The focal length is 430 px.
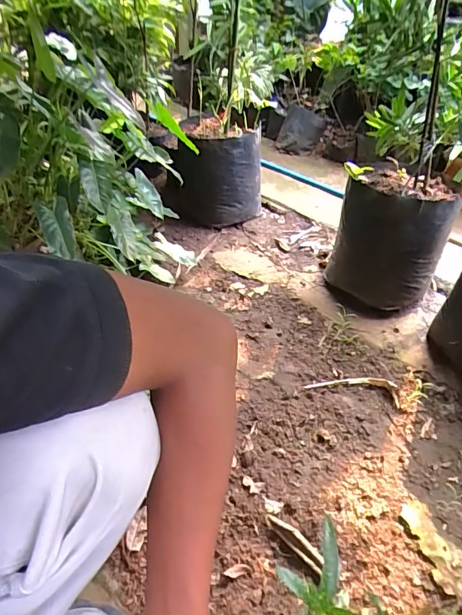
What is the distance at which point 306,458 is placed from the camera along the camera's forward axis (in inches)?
30.31

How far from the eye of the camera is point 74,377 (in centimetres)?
21.8

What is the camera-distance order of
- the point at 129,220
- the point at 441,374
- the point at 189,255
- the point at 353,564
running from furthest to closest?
1. the point at 189,255
2. the point at 441,374
3. the point at 129,220
4. the point at 353,564

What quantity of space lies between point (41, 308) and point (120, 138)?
3.497 ft

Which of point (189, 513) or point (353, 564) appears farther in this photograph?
point (353, 564)

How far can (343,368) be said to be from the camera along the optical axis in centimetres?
92.2

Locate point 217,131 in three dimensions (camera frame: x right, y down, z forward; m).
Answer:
(-0.044, -0.553, 1.338)

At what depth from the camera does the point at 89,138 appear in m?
0.71

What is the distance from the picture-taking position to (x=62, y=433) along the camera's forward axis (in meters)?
0.23

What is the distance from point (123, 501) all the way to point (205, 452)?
6.5 cm

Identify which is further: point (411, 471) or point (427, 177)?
point (427, 177)

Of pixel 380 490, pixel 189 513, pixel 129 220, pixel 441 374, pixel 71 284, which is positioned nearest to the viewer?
pixel 71 284

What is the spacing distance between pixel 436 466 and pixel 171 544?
0.61 metres

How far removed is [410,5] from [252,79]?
1055mm

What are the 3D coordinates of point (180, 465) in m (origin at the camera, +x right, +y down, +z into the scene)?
(-0.036, 0.114, 0.306)

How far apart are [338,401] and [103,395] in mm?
708

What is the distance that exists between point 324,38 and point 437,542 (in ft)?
7.17

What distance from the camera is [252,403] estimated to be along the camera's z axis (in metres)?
0.85

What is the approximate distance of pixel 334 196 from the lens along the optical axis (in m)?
1.47

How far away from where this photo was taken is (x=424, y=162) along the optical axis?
0.92m

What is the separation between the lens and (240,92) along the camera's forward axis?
125.7 cm

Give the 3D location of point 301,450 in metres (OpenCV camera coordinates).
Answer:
(0.129, 0.263, 0.781)

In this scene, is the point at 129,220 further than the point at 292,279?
No
